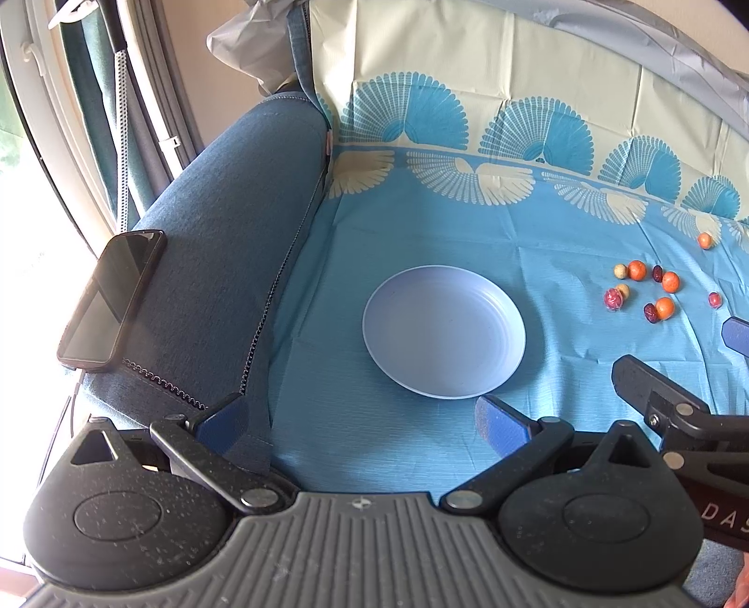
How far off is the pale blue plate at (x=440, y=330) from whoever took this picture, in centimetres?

about 41.4 centimetres

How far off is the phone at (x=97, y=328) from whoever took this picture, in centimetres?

about 23.2 centimetres

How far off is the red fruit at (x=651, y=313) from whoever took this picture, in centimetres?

about 39.8 centimetres

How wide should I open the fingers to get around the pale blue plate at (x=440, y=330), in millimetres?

about 194 millimetres

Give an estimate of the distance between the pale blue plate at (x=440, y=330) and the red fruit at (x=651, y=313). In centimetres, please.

about 34.6 centimetres

